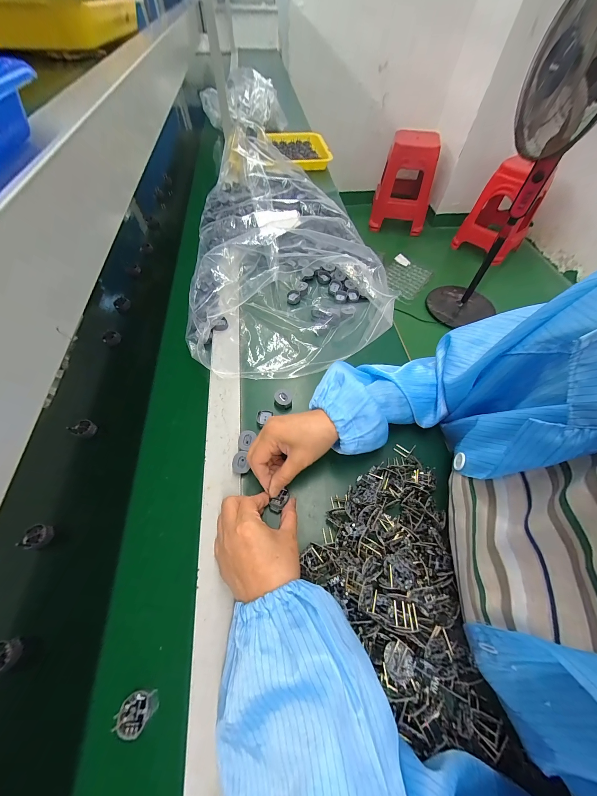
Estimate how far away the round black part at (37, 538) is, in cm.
32.2
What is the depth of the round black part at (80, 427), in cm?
39.5
